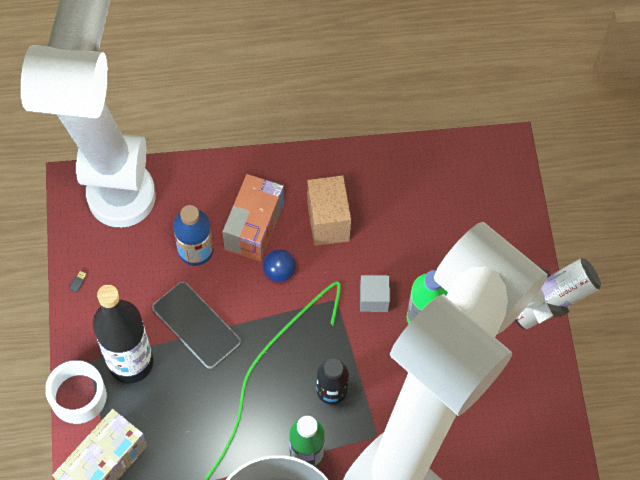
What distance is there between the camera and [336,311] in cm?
228.6

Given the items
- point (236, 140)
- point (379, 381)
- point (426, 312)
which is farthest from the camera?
point (236, 140)

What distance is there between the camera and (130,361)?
7.010 ft

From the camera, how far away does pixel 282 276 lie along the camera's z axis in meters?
2.272

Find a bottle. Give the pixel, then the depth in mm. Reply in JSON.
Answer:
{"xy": [122, 337], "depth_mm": 2052}

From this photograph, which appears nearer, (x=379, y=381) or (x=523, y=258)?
(x=523, y=258)

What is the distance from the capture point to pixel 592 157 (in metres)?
3.297

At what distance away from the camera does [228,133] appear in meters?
3.309

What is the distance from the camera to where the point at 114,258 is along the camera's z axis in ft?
7.627

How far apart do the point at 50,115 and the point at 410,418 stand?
185.5cm

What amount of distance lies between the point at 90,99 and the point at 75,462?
0.615 meters

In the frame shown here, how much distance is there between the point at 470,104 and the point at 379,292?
1.212 meters

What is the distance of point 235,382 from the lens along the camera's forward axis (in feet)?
7.328

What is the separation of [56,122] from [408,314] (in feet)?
4.561

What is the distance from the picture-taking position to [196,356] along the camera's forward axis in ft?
7.365

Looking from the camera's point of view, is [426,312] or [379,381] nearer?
[426,312]

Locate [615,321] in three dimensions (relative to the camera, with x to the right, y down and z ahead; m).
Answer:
(0.688, 0.190, 3.118)

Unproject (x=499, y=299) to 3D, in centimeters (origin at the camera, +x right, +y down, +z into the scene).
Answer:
(22.6, 7.5, 168.6)
